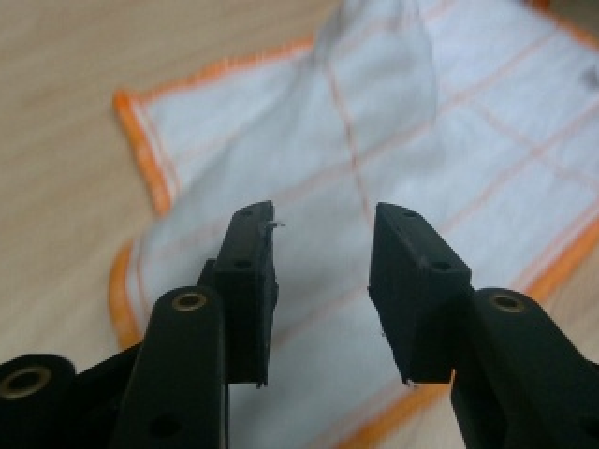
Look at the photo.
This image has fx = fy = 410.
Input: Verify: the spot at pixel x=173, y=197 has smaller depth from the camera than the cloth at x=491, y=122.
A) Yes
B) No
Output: A
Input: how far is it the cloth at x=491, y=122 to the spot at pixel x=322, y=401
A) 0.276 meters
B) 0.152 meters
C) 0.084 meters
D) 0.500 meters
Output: B
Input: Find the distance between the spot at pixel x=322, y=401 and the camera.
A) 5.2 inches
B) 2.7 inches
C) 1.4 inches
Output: A
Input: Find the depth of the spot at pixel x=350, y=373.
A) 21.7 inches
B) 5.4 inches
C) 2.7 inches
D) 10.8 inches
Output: B
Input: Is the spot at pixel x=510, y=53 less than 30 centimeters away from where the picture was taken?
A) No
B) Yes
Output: B
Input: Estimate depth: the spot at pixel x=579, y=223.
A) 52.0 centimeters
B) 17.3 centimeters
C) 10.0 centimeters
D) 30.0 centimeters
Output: B
